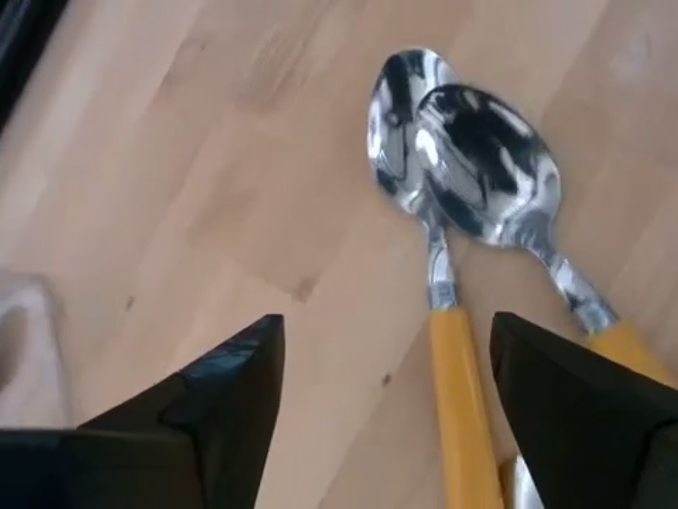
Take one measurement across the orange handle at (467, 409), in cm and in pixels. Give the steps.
True span ≈ 1.6 cm
Opposite edges: (438, 413), (485, 407)
Span in the image = √((485 - 438)² + (413 - 407)²) = 47 px
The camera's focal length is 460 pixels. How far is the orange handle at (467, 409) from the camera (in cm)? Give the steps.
Depth = focal length · true span / span in the image = 460 · 1.6 / 47 = 15.7 cm
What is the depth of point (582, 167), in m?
0.16
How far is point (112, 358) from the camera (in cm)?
22.6
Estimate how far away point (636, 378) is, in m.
0.07
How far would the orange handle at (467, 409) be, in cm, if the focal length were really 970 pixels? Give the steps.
Depth = focal length · true span / span in the image = 970 · 1.6 / 47 = 33.0 cm
